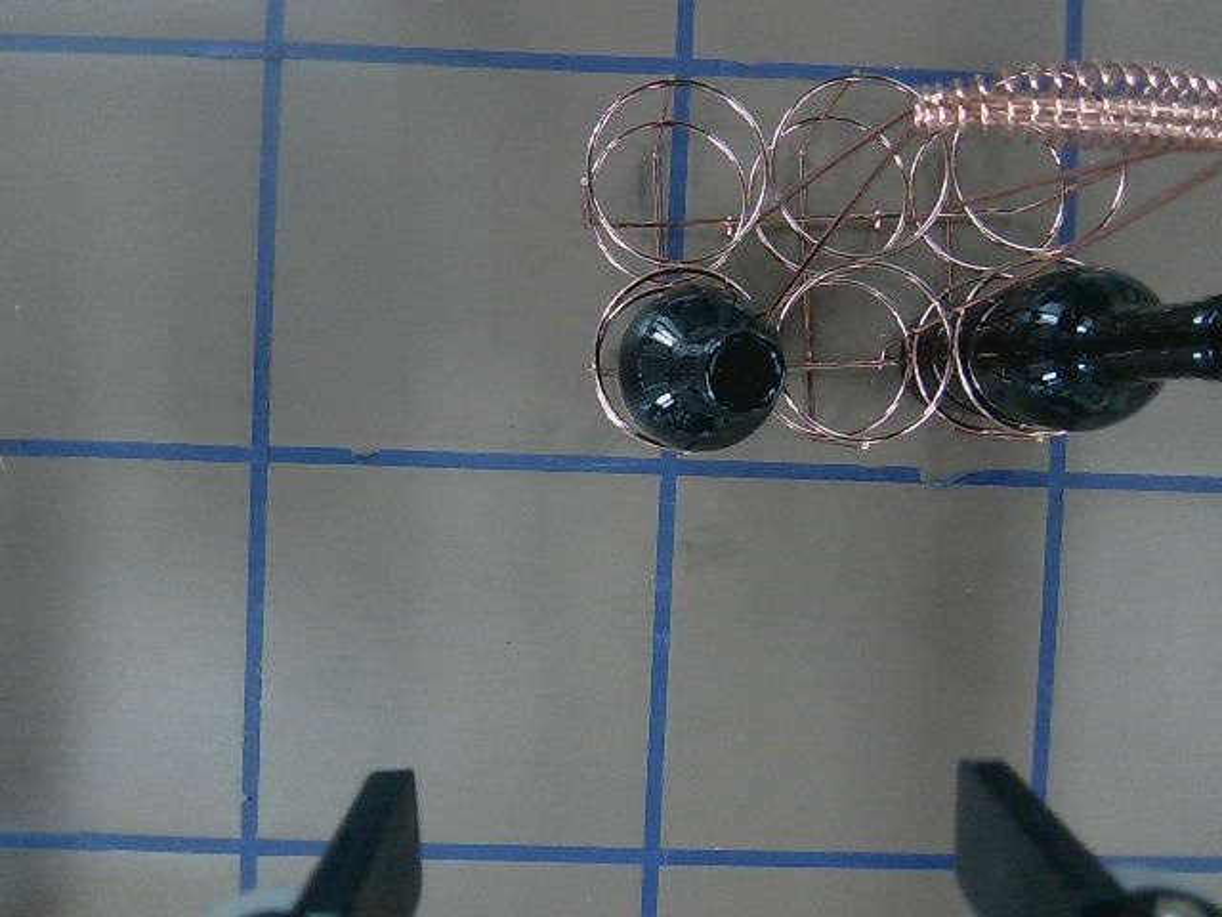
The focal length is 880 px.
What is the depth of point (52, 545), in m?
0.524
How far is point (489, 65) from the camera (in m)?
0.521
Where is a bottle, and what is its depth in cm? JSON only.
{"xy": [701, 363], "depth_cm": 28.6}
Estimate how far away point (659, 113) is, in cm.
52.5
